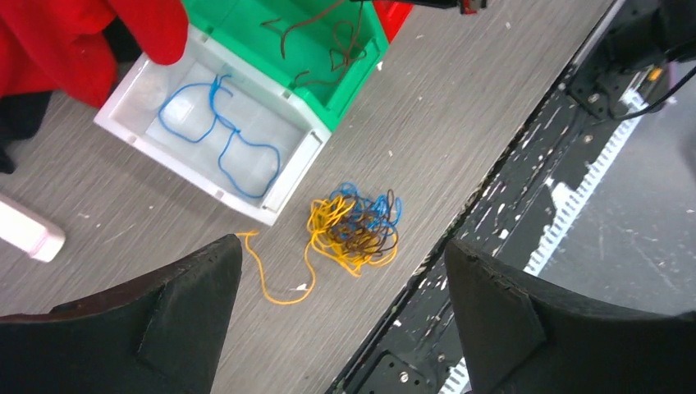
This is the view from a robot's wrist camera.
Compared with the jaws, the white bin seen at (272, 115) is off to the left.
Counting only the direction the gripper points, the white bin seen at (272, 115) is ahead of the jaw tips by 24.8 cm.
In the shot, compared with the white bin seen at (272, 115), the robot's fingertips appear lower.
